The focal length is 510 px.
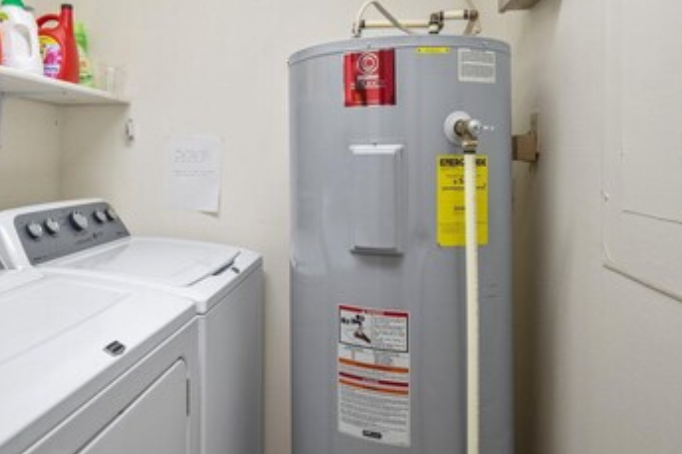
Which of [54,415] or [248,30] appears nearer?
[54,415]

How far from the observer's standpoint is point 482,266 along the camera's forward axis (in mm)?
1412

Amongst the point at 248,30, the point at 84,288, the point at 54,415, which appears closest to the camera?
the point at 54,415

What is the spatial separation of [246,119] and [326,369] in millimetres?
999

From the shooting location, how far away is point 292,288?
153 centimetres

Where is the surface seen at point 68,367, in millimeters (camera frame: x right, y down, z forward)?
(-421, 216, 756)

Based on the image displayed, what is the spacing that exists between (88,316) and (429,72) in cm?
96

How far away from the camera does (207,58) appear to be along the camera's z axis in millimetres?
1938

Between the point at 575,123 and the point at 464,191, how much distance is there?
1.10 feet

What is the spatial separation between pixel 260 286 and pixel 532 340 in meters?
0.90

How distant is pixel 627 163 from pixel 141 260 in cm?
127

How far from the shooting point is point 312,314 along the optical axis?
1.45 metres

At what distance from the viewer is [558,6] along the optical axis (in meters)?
1.48

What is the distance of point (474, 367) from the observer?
51.1 inches

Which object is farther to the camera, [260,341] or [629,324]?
[260,341]

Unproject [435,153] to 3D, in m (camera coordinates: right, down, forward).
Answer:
(0.21, -0.19, 1.32)

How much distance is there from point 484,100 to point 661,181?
45 centimetres

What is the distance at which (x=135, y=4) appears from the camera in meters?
1.91

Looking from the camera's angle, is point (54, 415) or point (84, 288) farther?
point (84, 288)

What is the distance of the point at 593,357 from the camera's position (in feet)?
4.44

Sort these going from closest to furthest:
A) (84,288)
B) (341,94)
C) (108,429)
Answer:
(108,429), (84,288), (341,94)

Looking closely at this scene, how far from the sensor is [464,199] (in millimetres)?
1304

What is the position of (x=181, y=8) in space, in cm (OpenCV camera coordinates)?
(-65, -89, 191)
